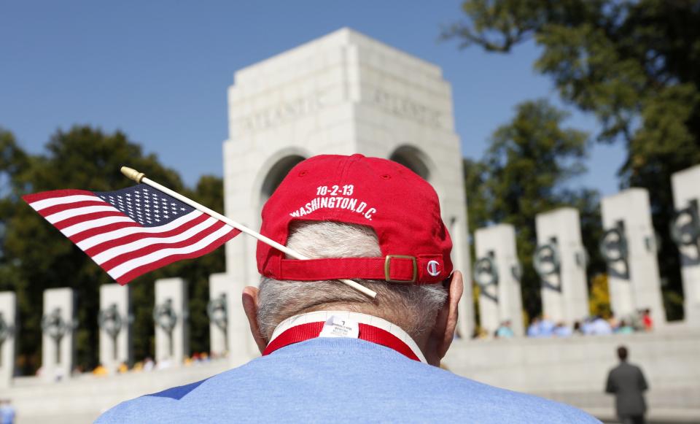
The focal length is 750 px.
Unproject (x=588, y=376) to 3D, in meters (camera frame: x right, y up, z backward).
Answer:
(5.80, -4.01, -18.19)

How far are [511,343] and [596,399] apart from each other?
289cm

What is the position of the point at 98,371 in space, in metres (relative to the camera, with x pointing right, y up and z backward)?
(-9.39, -5.95, -27.83)

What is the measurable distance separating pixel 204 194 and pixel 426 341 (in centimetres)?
4680

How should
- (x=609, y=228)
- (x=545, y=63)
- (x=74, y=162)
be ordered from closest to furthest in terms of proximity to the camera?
(x=609, y=228)
(x=545, y=63)
(x=74, y=162)

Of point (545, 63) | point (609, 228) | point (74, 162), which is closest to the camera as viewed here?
point (609, 228)

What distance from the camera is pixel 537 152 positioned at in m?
46.2

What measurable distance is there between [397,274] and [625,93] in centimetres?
2851

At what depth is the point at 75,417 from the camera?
74.4ft

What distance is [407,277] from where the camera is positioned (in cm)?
156

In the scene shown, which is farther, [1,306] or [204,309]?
[204,309]

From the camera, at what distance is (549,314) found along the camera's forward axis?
22.7m

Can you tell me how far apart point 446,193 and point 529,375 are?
4995 mm

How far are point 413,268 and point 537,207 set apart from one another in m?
44.4

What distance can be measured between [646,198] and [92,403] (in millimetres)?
18137

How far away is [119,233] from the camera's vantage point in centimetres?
194

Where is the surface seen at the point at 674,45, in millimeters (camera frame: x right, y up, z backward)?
(12977, 6657, -29906)

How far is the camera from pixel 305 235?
1.63 meters

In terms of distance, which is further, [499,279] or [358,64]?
[499,279]

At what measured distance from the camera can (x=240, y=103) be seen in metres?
19.1

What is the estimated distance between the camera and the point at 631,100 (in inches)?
1097

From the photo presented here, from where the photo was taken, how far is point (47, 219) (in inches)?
73.7

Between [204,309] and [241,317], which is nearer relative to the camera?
[241,317]
